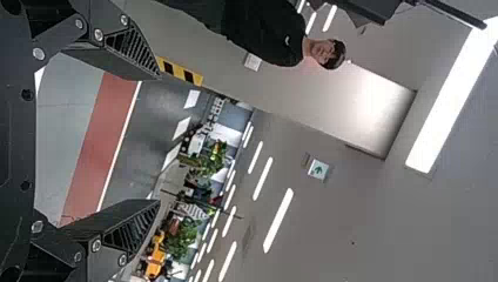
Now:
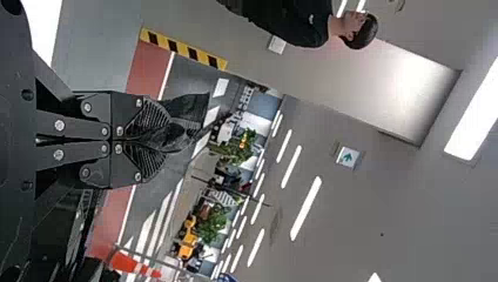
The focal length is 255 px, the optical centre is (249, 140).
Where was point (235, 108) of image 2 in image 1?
[206, 119]
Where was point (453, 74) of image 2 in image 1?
[411, 94]
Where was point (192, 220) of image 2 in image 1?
[160, 235]
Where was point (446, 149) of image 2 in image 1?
[407, 163]
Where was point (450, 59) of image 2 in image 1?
[407, 80]
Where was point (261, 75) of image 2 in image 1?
[237, 91]
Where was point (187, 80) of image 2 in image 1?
[159, 91]
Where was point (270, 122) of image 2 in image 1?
[241, 134]
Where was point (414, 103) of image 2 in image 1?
[378, 120]
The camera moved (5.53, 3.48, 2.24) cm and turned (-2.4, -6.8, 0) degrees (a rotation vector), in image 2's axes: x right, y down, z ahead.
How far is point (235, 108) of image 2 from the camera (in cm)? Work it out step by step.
Match in image 1: (206, 119)
Lens distortion: small
Without the rotation = (206, 119) rotated by (2.4, 6.8, 0) degrees = (237, 109)
Disparity in x = 237 - 235 = 2 px, too small to triangulate
Depth ≈ 1210.5 cm
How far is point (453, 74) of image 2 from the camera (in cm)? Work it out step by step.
Match in image 1: (411, 94)
Lens distortion: small
Without the rotation = (411, 94) rotated by (2.4, 6.8, 0) degrees = (459, 78)
Disparity in x = 459 - 453 = 6 px, too small to triangulate
Depth ≈ 210.8 cm
